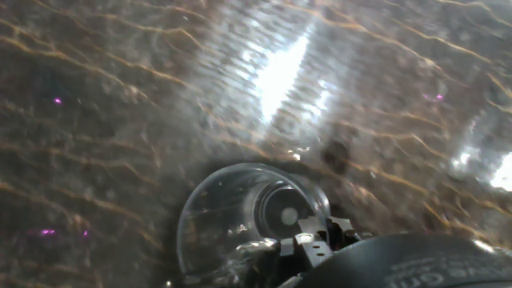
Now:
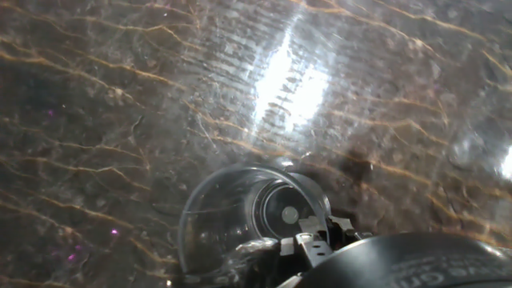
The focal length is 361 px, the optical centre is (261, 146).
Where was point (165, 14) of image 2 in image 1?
[185, 18]
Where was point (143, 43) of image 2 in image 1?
[162, 44]
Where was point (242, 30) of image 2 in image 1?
[259, 39]
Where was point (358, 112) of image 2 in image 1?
[364, 123]
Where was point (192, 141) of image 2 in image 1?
[202, 141]
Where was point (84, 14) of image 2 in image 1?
[105, 11]
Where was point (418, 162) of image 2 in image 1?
[417, 173]
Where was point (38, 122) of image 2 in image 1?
[53, 114]
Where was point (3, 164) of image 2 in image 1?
[17, 153]
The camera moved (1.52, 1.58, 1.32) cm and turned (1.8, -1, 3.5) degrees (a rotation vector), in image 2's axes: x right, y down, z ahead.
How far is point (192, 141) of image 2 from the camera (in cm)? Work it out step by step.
In image 1: (202, 141)
Lens distortion: small
Without the rotation = (202, 141) rotated by (-1.8, 1, -3.5) degrees = (209, 156)
Disparity in x = 209 - 192 = 17 px
Pixels from centre = 209 - 261 = -52 px
Depth = (focal length × move right - pixels from centre × move ahead) / disparity = (361 × 1.52 - (-52) × 1.32) / 17 = (548.72 - (-68.64)) / 17 = 617.36 / 17 = 36.3 cm
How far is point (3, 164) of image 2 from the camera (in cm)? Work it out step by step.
In image 1: (17, 153)
Lens distortion: small
Without the rotation = (17, 153) rotated by (-1.8, 1, -3.5) degrees = (27, 179)
Disparity in x = 27 - 3 = 24 px
Pixels from centre = 27 - 261 = -234 px
Depth = (focal length × move right - pixels from centre × move ahead) / disparity = (361 × 1.52 - (-234) × 1.32) / 24 = (548.72 - (-308.88)) / 24 = 857.6 / 24 = 35.7 cm
